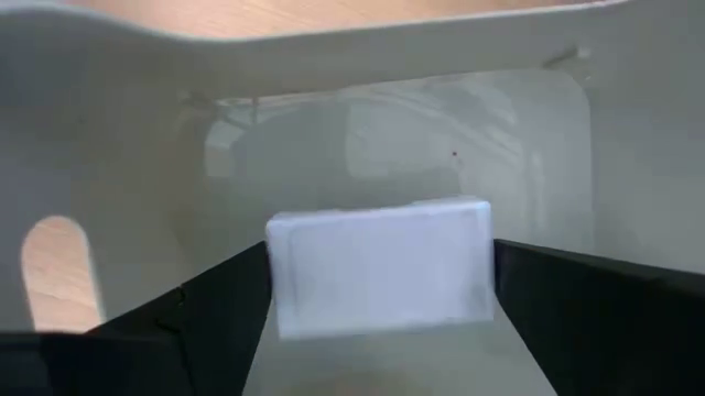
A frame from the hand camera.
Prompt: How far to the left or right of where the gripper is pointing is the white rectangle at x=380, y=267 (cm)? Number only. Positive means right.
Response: -0.2

